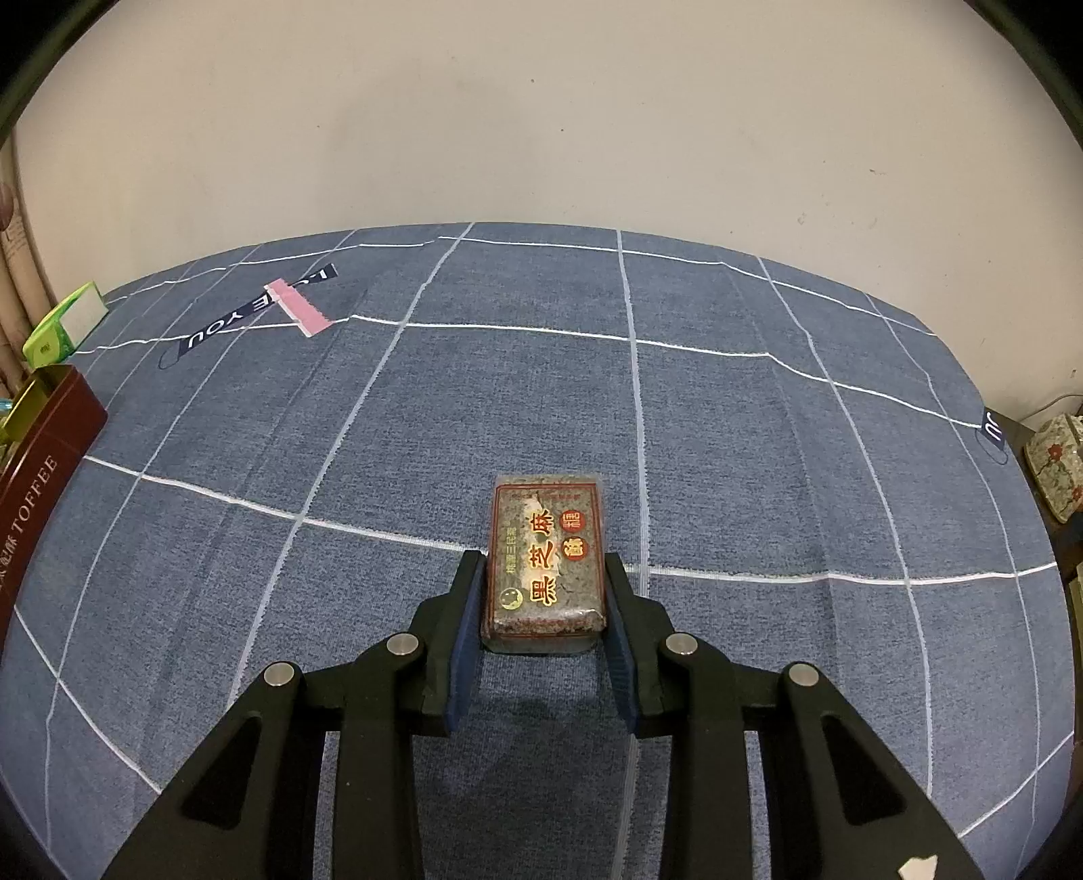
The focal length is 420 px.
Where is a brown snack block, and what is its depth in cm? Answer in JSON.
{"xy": [547, 594], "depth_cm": 10.2}
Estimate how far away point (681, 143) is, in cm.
24.7
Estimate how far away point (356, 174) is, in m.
0.292
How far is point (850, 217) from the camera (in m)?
0.248
